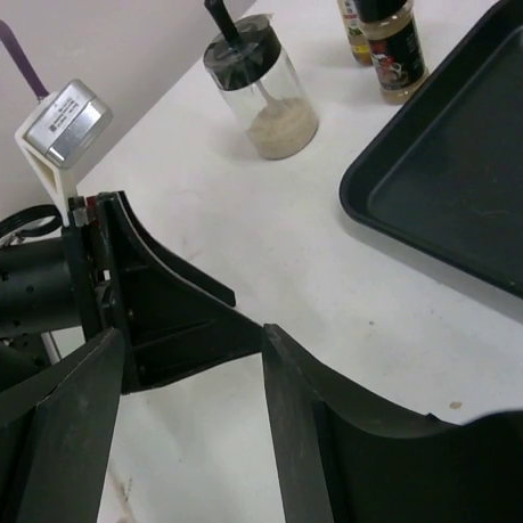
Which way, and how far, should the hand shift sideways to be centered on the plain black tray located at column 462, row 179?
Approximately 7.3 inches right.
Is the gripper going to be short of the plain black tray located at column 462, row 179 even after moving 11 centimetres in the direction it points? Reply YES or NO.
YES
